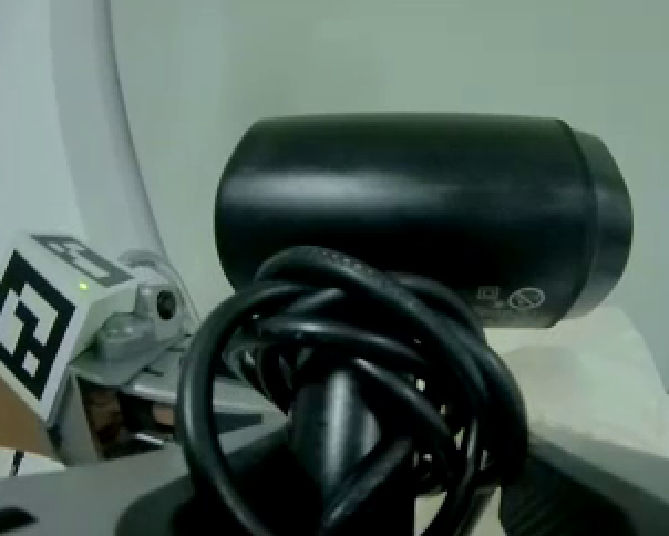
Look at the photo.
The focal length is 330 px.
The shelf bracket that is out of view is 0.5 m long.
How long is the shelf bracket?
The shelf bracket is 0.5 m long.

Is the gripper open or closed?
It isn't fully closed, as its fingers are apart with the hair dryer's handle and cord between them.

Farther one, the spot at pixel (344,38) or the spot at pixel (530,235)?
The spot at pixel (344,38), I'd say.

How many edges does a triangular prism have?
A triangular prism has nine edges.

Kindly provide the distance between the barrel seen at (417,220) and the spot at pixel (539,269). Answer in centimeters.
About 4.5 cm.

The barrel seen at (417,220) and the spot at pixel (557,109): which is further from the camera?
I'd go with the spot at pixel (557,109).

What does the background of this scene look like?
The background is a plain, pale wall with a slightly greenish tint.

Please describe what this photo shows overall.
A black hair dryer fills much of the view, with its black cord wrapped around the handle between the gripper's fingers. On the left is a white block with black square marker patterns, next to some grey hardware. A plain pale wall is behind everything.

